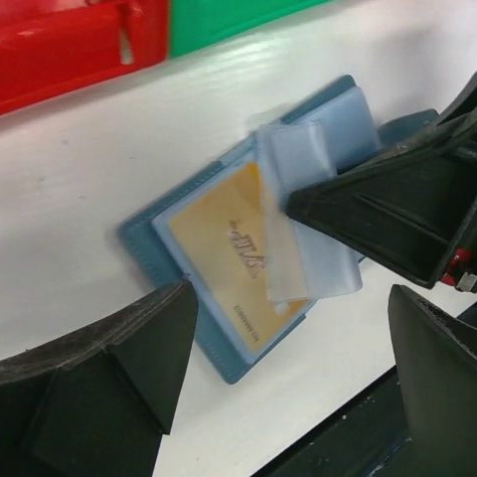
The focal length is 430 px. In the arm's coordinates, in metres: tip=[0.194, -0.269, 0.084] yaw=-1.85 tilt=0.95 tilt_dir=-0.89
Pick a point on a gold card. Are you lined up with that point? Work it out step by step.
Gold card: pixel (218, 226)
Going straight down, the gripper lands at: (199, 258)
Offset right in the image ≈ 0.010 m
Offset up in the image ≈ 0.015 m
Image right, in the arm's axes = (cos(yaw), sin(yaw)) = (cos(-1.85), sin(-1.85)) = (-0.276, -0.961)
Image up, in the arm's axes = (-sin(yaw), cos(yaw)) = (0.961, -0.276)
Move = offset right · image right + offset up · image up = 0.010 · (-0.276, -0.961) + 0.015 · (0.961, -0.276) = (0.012, -0.014) m
Target = tip + move = (0.194, -0.269) + (0.012, -0.014) = (0.206, -0.283) m
Length of the move = √(0.012² + (-0.014)²) = 0.018 m
Lined up (within 0.02 m)? 0.018 < 0.02, so yes
